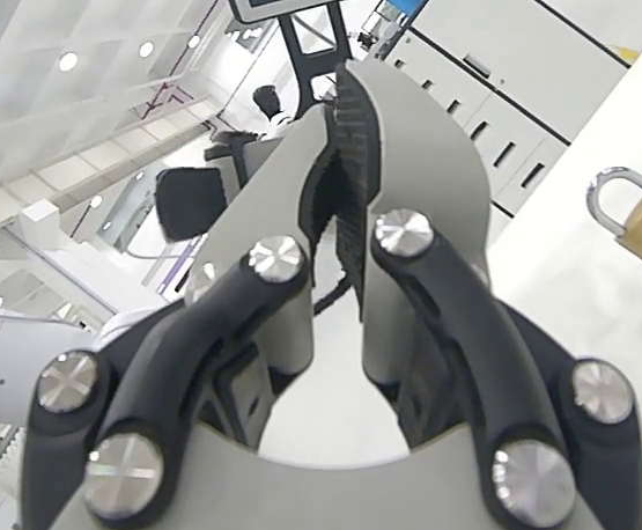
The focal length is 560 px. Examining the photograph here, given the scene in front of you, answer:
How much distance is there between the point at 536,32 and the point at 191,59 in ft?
15.218

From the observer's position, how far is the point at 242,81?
5.532m

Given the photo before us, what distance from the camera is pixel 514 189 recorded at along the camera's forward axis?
2.053 meters

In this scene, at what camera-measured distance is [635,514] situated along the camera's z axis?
0.223ft

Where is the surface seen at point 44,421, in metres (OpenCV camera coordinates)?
(-0.034, 0.019, 0.075)

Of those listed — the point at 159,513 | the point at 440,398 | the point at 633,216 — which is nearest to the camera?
the point at 159,513

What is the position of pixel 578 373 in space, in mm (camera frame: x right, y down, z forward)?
(34, 14, 79)

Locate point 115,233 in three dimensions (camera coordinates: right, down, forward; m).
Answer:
(-2.143, -0.329, 6.025)

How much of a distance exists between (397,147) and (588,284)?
1.145ft

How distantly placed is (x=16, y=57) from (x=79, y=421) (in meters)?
5.150

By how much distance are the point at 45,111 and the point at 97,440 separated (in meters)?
5.817

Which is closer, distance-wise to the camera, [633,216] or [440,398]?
[440,398]

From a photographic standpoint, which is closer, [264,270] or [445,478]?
[445,478]

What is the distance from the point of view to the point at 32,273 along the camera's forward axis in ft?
16.572

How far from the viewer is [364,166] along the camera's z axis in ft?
0.354

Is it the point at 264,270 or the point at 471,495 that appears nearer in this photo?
the point at 471,495

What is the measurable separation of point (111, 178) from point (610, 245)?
5.985 metres

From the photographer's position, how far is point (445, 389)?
0.083 m

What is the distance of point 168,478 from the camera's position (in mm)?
65

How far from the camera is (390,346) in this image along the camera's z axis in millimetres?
96

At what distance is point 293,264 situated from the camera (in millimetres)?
88

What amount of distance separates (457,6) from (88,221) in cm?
506.2

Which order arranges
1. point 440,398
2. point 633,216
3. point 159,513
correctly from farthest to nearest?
point 633,216, point 440,398, point 159,513
